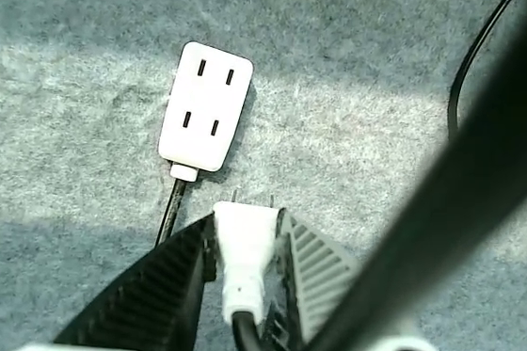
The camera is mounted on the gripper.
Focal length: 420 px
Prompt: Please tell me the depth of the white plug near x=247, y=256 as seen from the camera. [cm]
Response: 13 cm

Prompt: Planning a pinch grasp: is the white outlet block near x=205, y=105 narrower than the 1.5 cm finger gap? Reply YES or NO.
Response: NO

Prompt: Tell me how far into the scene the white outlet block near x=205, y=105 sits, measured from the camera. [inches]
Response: 8 in

